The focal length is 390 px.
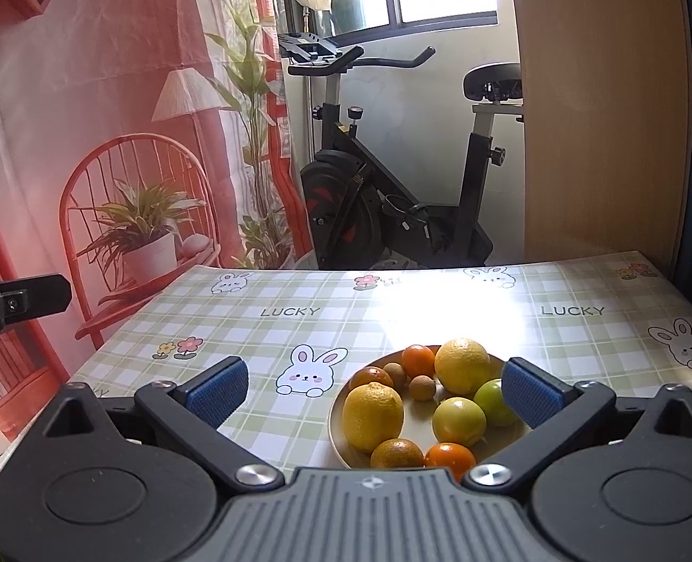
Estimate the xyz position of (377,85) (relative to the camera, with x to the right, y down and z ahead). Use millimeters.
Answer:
(117, -776, 1452)

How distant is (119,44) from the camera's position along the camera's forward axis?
0.67 meters

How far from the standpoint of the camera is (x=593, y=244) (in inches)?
24.89

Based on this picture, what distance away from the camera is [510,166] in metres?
1.31

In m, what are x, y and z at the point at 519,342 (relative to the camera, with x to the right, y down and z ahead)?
(0.205, 0.075, 0.441)

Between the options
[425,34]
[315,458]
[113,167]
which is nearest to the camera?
[315,458]

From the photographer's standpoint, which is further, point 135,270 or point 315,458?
point 135,270

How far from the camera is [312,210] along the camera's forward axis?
154.9 cm

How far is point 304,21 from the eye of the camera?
5.108 ft

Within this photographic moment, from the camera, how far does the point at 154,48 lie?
0.75m

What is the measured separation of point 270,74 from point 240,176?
374mm

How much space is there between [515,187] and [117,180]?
1.27 metres

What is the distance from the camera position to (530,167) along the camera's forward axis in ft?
2.14

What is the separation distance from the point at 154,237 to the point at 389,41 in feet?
3.64

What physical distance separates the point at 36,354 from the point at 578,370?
0.91 m

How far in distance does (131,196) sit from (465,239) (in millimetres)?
936

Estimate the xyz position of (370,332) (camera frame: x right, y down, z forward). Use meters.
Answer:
(0.032, 0.067, 0.520)

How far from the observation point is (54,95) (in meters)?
0.57

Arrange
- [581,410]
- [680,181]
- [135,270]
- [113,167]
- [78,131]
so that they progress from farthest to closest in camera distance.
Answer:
[135,270], [113,167], [78,131], [680,181], [581,410]

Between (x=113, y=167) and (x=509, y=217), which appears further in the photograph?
(x=509, y=217)

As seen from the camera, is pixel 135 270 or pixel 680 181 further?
pixel 135 270

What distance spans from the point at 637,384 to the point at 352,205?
1.17 meters

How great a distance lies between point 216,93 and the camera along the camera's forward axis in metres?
0.94
